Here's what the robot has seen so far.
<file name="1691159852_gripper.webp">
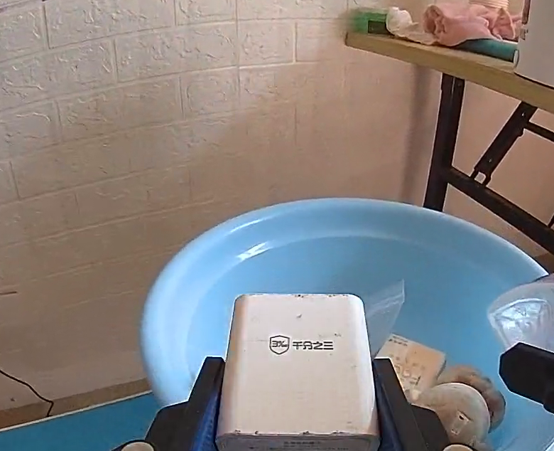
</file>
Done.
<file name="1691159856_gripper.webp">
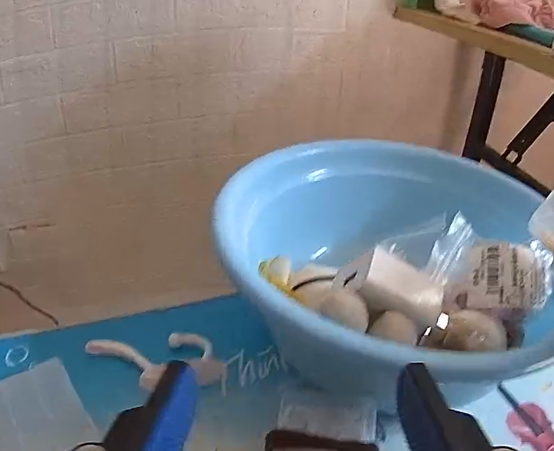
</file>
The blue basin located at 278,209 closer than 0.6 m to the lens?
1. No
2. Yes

2

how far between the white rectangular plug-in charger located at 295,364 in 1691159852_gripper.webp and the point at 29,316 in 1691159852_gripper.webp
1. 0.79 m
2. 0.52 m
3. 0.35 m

1

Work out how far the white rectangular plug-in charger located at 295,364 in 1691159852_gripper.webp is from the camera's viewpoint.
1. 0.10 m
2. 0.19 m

1

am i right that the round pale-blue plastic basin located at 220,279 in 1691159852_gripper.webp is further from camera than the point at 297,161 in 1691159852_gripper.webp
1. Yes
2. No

2

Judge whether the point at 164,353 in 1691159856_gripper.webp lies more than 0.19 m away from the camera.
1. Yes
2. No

1

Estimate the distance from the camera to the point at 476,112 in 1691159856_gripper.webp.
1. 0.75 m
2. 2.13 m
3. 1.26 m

1

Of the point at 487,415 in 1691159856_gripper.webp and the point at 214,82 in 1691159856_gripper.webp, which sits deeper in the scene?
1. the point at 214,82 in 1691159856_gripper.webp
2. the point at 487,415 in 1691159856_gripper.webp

1

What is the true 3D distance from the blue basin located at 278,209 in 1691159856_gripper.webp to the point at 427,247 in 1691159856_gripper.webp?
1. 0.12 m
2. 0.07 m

1

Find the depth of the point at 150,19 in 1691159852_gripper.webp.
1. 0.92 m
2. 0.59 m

2

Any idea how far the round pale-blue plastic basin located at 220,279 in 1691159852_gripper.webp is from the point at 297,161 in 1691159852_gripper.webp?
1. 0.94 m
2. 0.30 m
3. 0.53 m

3

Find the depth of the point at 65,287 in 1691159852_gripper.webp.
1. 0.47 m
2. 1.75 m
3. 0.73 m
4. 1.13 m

3

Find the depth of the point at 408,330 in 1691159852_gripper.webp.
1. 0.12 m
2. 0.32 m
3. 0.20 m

2

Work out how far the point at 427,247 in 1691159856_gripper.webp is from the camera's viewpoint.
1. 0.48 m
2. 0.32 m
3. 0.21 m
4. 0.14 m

2

